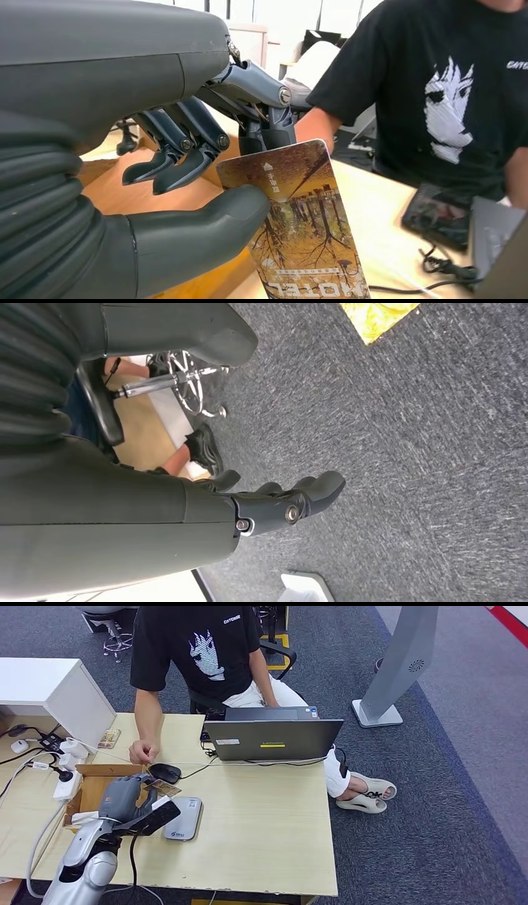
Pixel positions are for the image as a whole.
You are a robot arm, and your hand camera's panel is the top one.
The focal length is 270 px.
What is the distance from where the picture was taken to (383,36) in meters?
0.469

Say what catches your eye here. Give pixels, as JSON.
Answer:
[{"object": "card", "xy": [298, 220]}]
